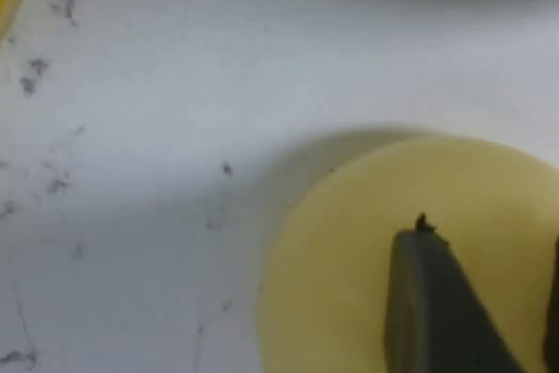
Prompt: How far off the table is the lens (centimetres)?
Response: approx. 14.6 centimeters

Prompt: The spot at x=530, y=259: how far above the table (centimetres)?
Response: approx. 2.7 centimeters

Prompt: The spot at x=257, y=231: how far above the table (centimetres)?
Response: approx. 0.0 centimeters

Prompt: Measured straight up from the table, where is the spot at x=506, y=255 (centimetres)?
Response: approx. 2.7 centimeters

